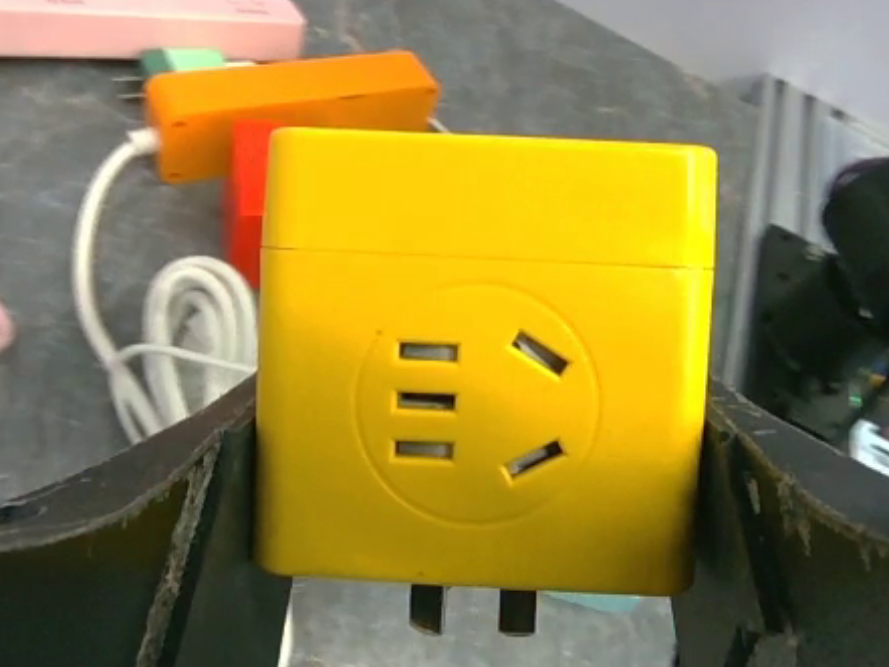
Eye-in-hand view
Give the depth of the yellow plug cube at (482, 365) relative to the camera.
I'd say 10.0 cm.
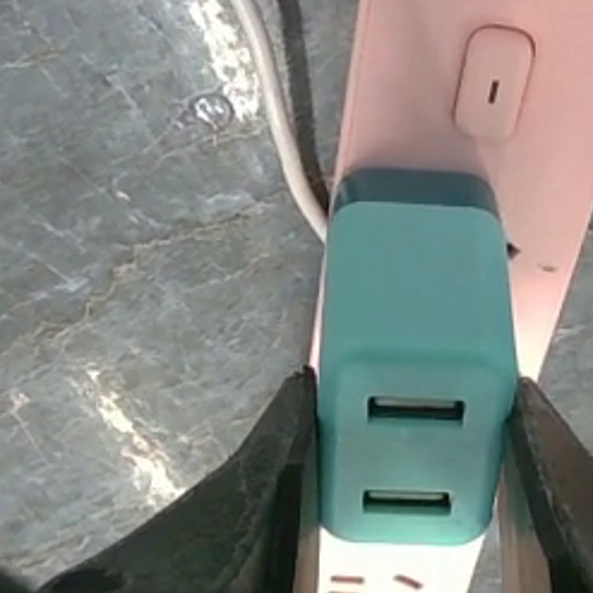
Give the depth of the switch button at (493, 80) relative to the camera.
I'd say 13.9 cm.
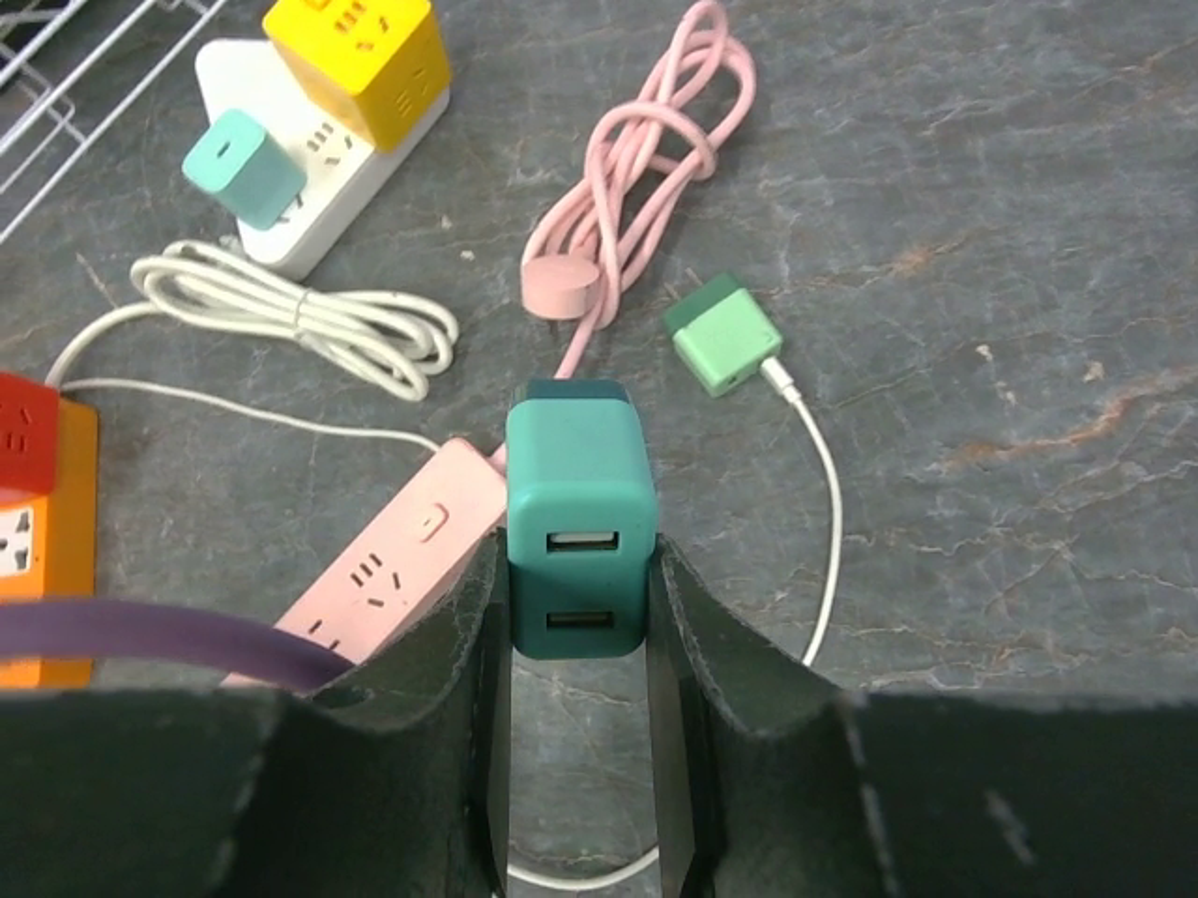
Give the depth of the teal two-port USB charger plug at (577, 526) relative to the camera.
I'd say 12.5 cm.
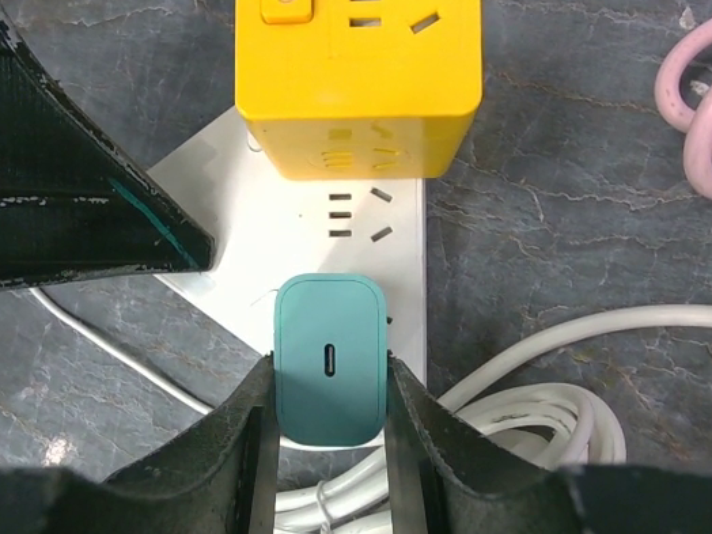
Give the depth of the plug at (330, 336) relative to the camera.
I'd say 13.0 cm.
